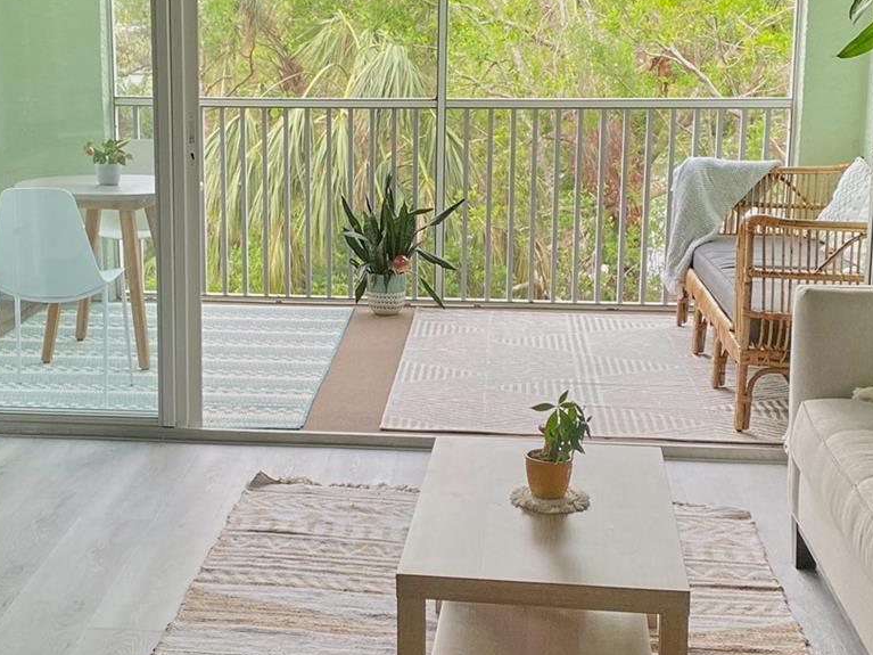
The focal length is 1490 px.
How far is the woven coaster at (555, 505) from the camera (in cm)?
282.2
